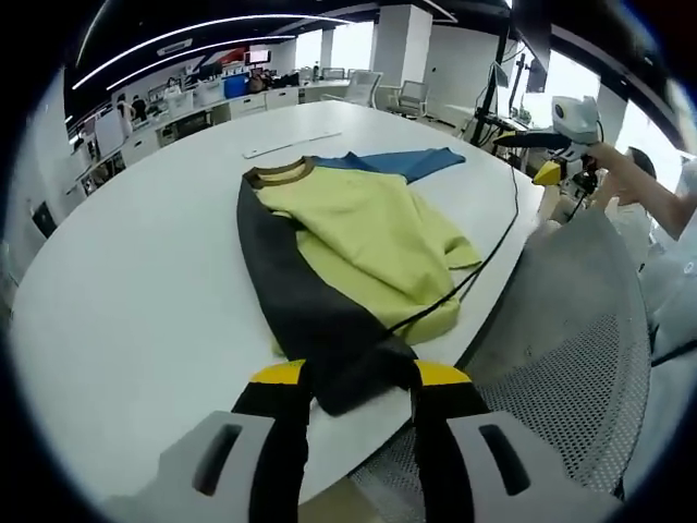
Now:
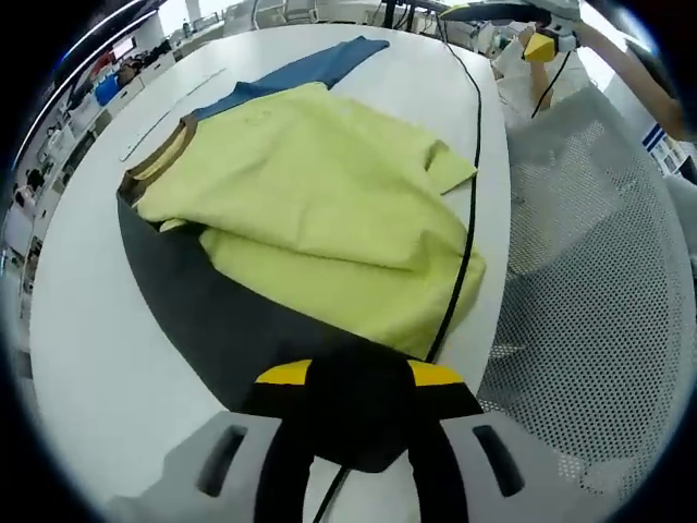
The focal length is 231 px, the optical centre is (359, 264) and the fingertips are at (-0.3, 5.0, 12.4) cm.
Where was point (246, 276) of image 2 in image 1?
[316, 263]
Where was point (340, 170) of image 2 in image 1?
[393, 233]
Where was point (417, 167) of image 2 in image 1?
[440, 248]
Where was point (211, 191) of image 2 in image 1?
[313, 210]
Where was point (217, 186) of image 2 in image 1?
[318, 210]
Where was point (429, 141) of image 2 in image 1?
[456, 235]
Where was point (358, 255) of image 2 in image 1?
[384, 278]
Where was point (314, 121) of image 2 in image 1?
[389, 200]
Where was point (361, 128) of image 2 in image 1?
[416, 214]
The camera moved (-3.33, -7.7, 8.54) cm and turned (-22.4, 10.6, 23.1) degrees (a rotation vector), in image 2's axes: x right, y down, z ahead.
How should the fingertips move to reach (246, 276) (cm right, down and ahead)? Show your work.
Match in image 1: (316, 263)
Lens distortion: small
Without the rotation = (316, 263) rotated by (22.4, -10.6, -23.1) degrees = (250, 197)
Parallax in y = 197 − 276 = -79 px
Pixels from centre = 197 − 264 = -67 px
Depth = (focal length × move down − pixels from centre × move ahead) / parallax = (231 × (-7.7) − (-67) × 8.54) / (-79) = (-1778.7 − (-572.18)) / (-79) = -1206.52 / (-79) = 15.3 cm
Right of the camera ≈ -8.2 cm
Down from the camera ≈ 0.8 cm
Offset = (right, down, depth) − fingertips = (-8.2, 0.8, 15.3) − (-0.3, 5.0, 12.4) = (-7.9, -4.2, 2.9) cm
Is that point where the fingertips would close? no
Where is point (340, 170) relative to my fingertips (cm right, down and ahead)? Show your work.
Match in image 1: (393, 233)
Lens distortion: too large to triangulate
Depth by eye ≈ 17.5 cm
Right of the camera ≈ -1.5 cm
Down from the camera ≈ -7.6 cm
Offset = (right, down, depth) − fingertips = (-1.5, -7.6, 17.5) − (-0.3, 5.0, 12.4) = (-1.2, -12.6, 5.1) cm
Is that point where the fingertips would close? no
